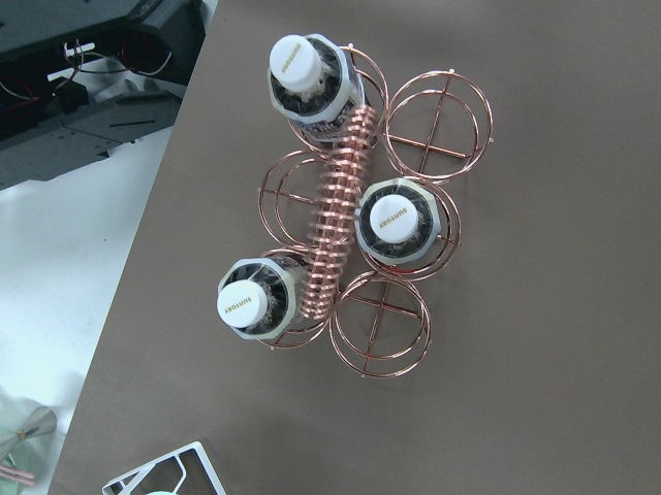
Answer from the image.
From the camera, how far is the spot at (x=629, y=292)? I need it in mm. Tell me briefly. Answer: I'd estimate 492 mm.
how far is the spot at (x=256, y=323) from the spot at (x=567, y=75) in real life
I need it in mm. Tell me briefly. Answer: I get 397 mm.
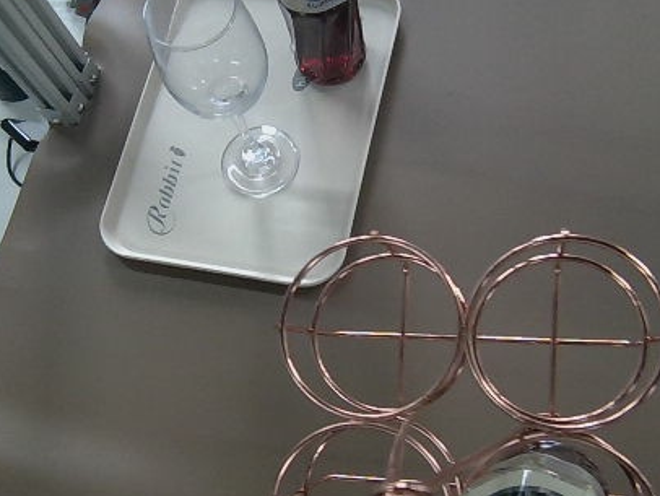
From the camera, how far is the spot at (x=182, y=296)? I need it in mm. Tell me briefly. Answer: I'd estimate 635 mm.
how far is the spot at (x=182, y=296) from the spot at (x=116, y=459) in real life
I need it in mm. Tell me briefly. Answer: I get 142 mm.
